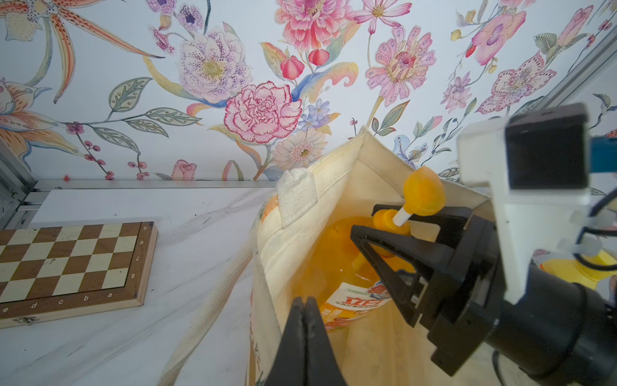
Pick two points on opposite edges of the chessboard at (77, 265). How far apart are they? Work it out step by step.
Actual size ≈ 12.7 cm
Edges: (75, 226), (80, 314)
Size in pixels = √((80 - 75)² + (314 - 226)²) = 88 px
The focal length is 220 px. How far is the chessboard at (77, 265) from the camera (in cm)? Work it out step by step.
Depth = focal length × actual size / size in pixels = 220 × 12.7 / 88 = 31.8 cm
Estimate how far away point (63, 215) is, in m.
0.374
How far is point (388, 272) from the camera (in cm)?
17.9
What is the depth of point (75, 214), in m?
0.380
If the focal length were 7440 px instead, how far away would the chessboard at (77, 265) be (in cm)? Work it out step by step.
Depth = focal length × actual size / size in pixels = 7440 × 12.7 / 88 = 1073.7 cm
